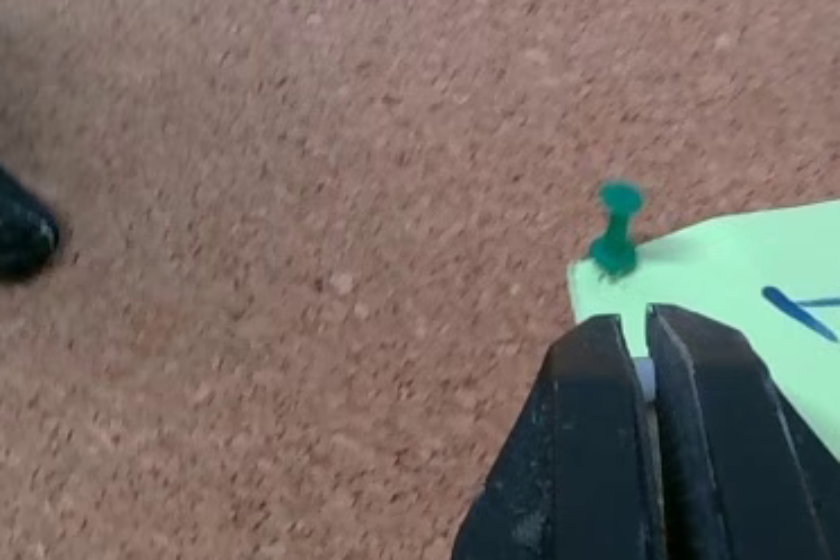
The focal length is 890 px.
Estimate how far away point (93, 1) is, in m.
0.21
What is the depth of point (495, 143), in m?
0.16
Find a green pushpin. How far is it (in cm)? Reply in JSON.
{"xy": [617, 229], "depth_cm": 13.2}
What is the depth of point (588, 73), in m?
0.17
